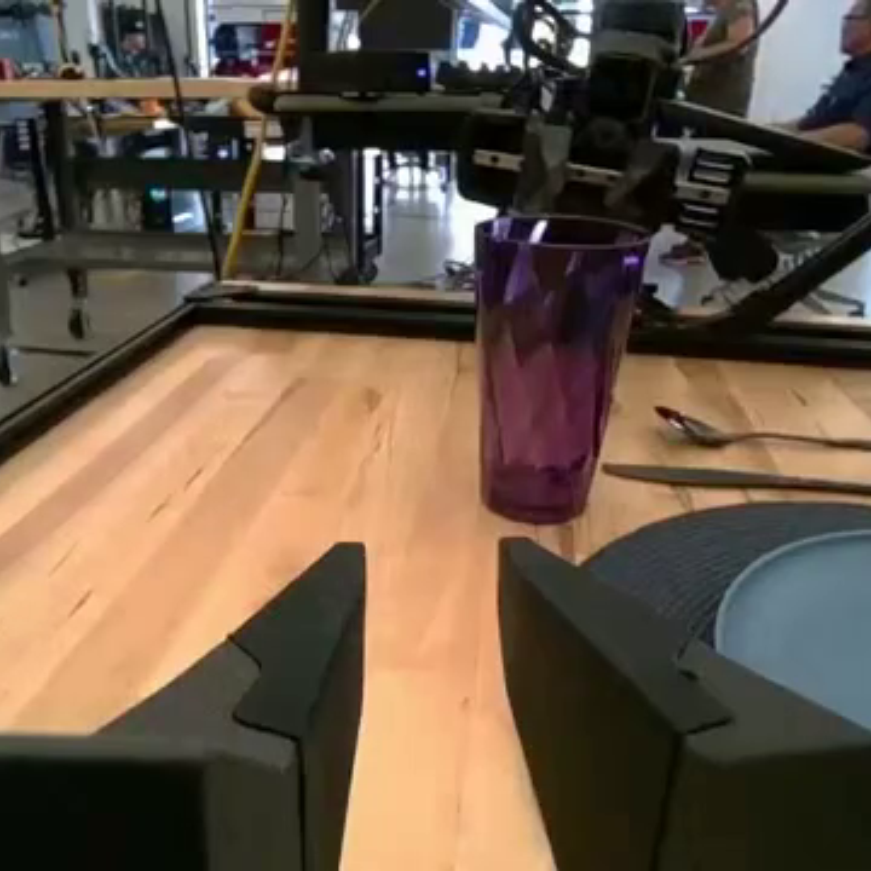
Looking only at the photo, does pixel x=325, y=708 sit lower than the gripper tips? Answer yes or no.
yes

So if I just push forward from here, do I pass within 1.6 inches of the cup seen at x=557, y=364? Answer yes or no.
no

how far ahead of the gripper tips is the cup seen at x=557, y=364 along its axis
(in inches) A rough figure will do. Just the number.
12

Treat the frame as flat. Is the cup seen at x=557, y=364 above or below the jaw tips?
above

